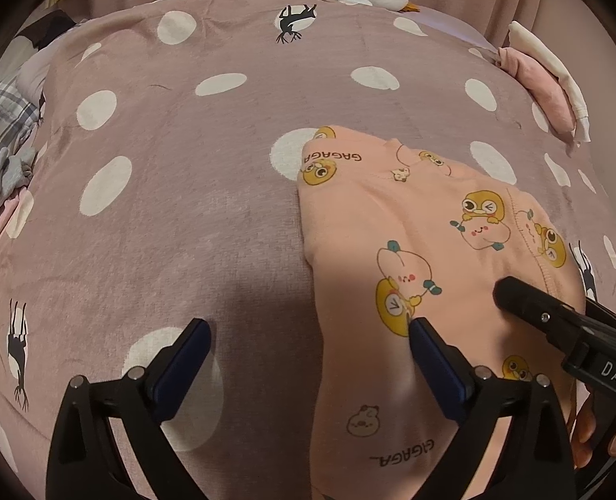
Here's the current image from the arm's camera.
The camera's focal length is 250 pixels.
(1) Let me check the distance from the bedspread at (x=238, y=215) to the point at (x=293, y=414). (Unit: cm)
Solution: 11.8 cm
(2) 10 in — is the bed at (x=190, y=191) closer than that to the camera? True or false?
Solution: true
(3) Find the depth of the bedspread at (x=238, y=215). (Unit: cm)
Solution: 15.0 cm
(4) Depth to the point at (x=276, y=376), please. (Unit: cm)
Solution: 10.6 cm
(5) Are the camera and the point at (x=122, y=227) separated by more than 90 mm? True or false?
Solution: true
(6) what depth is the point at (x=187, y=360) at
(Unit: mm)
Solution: 85 mm
